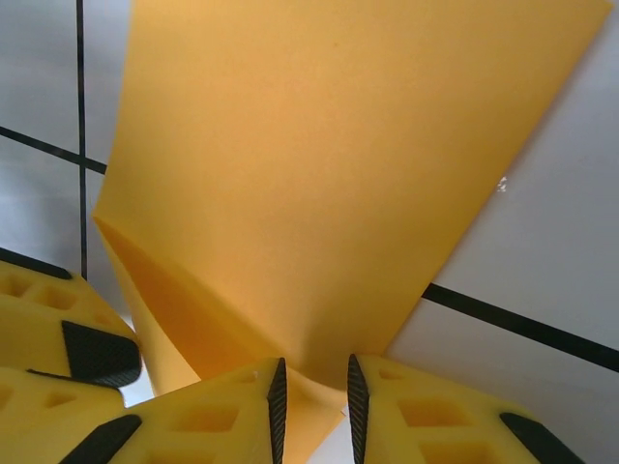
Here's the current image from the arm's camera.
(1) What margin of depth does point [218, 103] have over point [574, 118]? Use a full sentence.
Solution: Point [218, 103] sits deeper in the scene than point [574, 118], by 35 mm.
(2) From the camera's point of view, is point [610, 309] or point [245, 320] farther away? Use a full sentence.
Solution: Comparing point [245, 320] with point [610, 309], the object at greater depth is point [245, 320].
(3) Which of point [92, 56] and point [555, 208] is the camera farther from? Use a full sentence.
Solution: Given point [92, 56] and point [555, 208], the farther one from the lens is point [92, 56].
